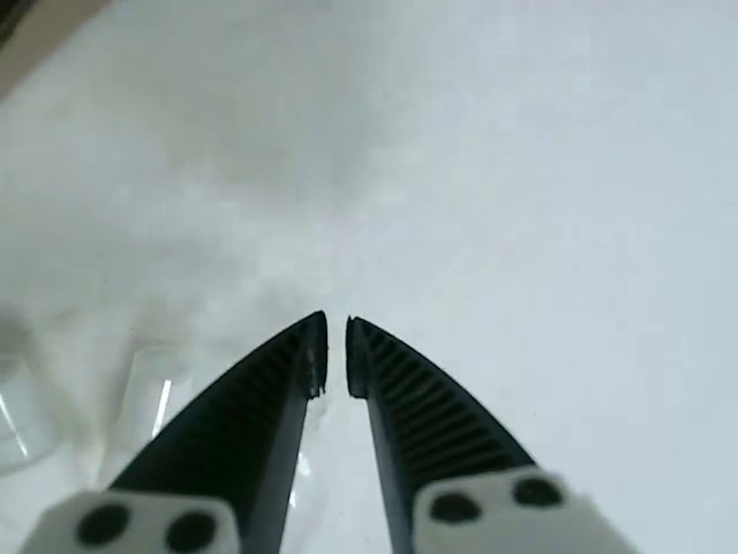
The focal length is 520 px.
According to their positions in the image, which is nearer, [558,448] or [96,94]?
[96,94]

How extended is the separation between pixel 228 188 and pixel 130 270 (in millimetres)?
37

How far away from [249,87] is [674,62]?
0.461 feet

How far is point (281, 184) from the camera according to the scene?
15.5 centimetres

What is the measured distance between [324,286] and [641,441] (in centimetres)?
16.3

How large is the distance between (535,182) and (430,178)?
0.123 feet

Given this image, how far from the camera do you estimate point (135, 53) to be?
135 millimetres

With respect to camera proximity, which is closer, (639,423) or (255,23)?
(255,23)

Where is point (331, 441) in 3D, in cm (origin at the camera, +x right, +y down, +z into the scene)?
(-1.7, 5.7, 18.2)

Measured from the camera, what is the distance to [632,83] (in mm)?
174

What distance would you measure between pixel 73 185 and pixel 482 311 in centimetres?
13.2

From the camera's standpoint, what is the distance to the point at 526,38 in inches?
6.30

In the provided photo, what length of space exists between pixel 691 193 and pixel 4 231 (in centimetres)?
22.5

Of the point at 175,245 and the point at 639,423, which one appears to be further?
the point at 639,423

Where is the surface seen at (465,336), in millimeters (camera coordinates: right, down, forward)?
(30, 21, 185)

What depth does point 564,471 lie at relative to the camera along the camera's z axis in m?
0.222

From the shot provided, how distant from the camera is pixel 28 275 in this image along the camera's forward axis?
148 millimetres

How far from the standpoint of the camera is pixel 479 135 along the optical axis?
0.543ft

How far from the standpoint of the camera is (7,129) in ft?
0.429

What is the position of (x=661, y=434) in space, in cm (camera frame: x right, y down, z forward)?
(12.5, 7.0, 23.3)

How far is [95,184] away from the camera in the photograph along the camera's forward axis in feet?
0.471
